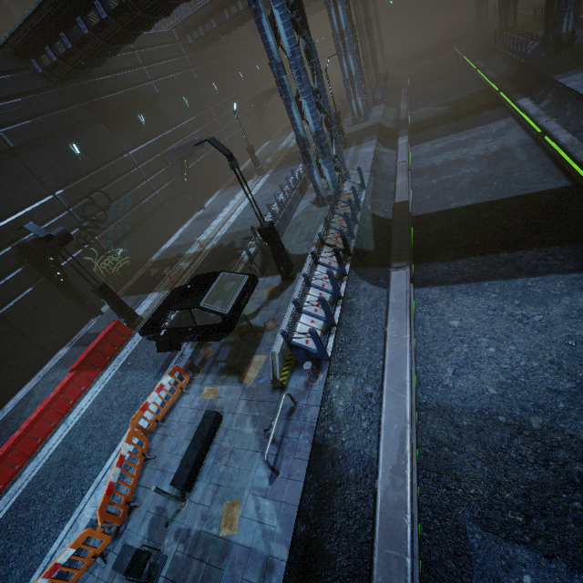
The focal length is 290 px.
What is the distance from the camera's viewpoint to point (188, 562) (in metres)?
5.75

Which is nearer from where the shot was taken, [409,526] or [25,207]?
[409,526]

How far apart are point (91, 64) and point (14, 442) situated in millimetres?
17979

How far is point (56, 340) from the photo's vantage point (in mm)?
14945

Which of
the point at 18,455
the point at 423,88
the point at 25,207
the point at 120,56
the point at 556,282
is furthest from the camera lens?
the point at 423,88

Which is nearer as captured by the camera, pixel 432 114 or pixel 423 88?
pixel 432 114

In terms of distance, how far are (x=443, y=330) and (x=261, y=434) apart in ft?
19.5

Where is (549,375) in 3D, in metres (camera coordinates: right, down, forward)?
(5.99, 1.95, 6.76)

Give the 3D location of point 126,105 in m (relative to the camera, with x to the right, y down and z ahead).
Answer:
(-11.14, -12.55, 19.64)

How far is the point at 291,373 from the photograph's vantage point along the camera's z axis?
27.0ft

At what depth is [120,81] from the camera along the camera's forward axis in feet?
63.7

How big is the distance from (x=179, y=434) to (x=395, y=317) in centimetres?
706

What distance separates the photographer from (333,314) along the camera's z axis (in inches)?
363

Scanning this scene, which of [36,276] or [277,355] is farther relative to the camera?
[36,276]

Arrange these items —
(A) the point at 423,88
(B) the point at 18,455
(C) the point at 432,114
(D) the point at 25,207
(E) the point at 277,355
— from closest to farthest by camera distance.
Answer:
(E) the point at 277,355, (B) the point at 18,455, (D) the point at 25,207, (C) the point at 432,114, (A) the point at 423,88

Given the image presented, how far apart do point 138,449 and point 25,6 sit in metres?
53.1

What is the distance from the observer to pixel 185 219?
23641 millimetres

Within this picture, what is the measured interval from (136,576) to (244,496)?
2.20m

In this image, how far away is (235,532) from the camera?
581cm

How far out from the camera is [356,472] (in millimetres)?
6602

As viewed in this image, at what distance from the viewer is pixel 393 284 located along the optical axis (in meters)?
9.87

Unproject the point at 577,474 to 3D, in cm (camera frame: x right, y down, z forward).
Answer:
(530, 339, 541)

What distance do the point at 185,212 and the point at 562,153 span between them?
76.1ft
